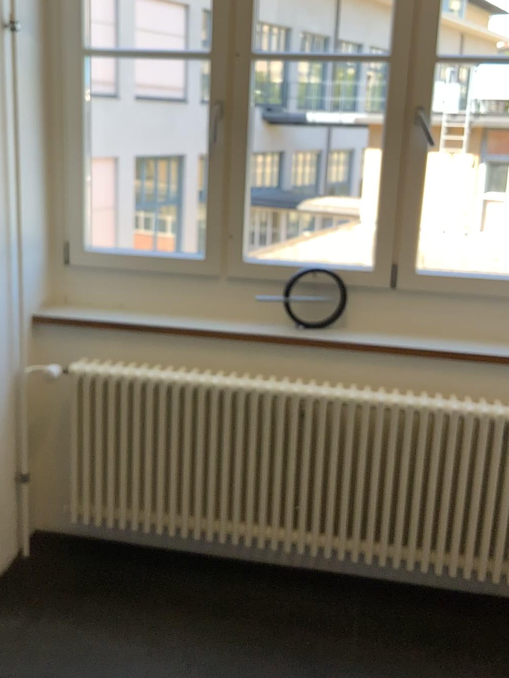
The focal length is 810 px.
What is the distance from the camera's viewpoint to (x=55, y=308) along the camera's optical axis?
3.11 meters

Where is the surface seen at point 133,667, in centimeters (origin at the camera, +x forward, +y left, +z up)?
(244, 36, -97)

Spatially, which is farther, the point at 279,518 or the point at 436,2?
the point at 279,518

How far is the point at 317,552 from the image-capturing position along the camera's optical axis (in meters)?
2.93

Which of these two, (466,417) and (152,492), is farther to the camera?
(152,492)

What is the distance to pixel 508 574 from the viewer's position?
2.78m

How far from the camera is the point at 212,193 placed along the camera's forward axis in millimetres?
2931

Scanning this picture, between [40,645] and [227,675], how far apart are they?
0.58 m

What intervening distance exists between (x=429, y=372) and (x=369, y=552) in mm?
662

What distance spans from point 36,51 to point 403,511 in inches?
80.9

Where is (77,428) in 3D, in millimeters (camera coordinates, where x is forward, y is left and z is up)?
(2946, 645, -327)

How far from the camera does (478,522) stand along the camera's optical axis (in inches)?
108

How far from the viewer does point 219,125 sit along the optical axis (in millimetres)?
2854

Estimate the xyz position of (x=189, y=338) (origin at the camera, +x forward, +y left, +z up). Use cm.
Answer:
(293, 23, 0)

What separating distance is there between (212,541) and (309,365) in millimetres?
727

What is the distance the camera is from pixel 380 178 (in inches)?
112

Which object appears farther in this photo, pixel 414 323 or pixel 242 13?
pixel 414 323

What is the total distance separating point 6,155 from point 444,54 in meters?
1.49

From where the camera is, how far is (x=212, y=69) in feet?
9.30

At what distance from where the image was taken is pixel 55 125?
116 inches

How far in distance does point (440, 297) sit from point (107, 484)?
1.38m
